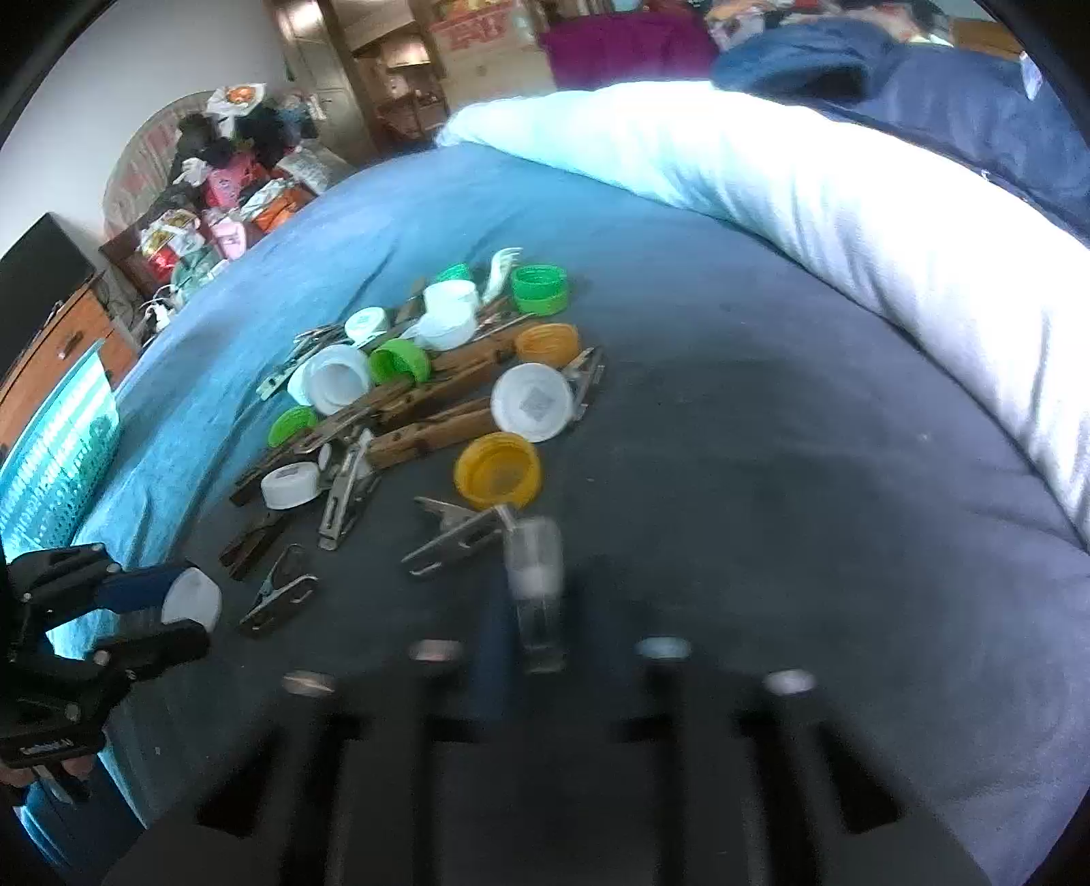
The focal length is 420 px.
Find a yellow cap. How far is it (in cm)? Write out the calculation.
Position in the image: (498, 469)
Edges: (453, 471), (541, 469)
Size in pixels = sqrt((541 - 453)**2 + (471 - 469)**2) = 88 px
Physical size ~ 3.2 cm
Distance from the camera = focal length * physical size / size in pixels = 420 * 3.2 / 88 = 15.3 cm
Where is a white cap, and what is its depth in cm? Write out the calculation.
Position in the image: (532, 405)
Edges: (493, 385), (574, 418)
Size in pixels = sqrt((574 - 493)**2 + (418 - 385)**2) = 87 px
Physical size ~ 3.3 cm
Distance from the camera = focal length * physical size / size in pixels = 420 * 3.3 / 87 = 15.9 cm
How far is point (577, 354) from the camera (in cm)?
18.6
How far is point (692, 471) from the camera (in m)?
0.135
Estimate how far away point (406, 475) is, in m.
0.165
